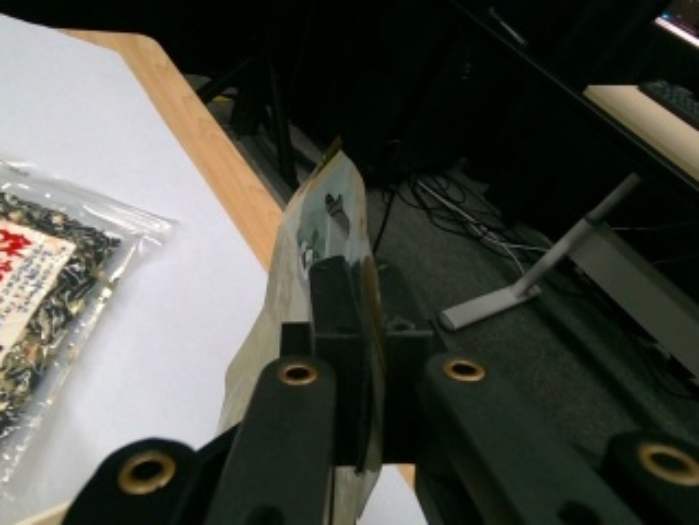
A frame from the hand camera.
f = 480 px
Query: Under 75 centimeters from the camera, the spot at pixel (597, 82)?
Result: No
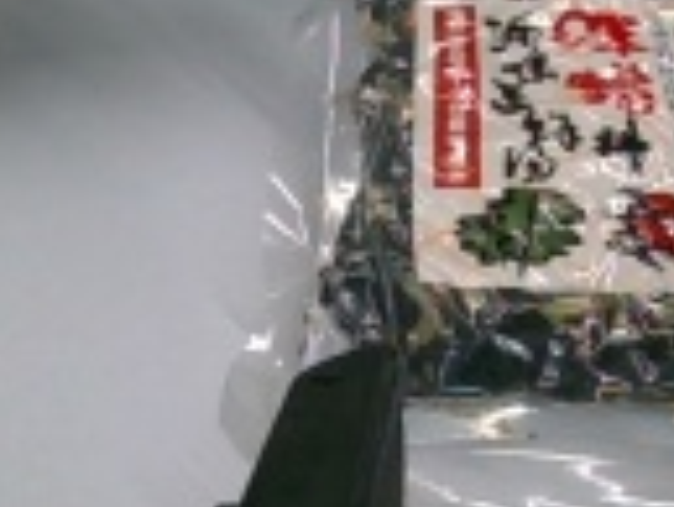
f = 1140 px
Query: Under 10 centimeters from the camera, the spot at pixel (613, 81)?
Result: No
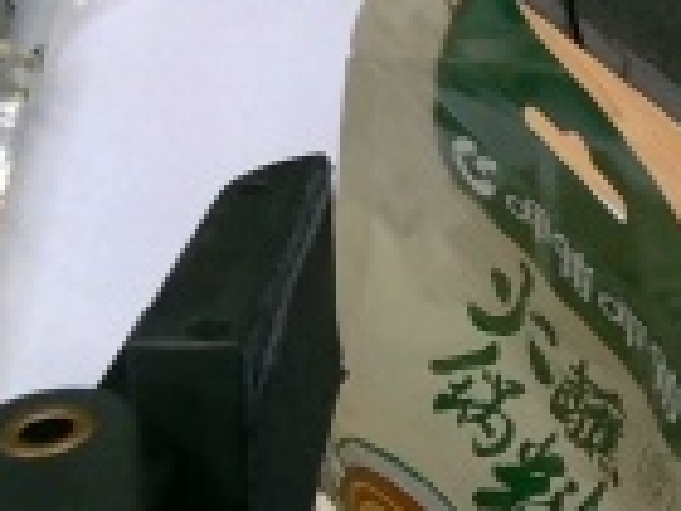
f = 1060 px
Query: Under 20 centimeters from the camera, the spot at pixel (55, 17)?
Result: No
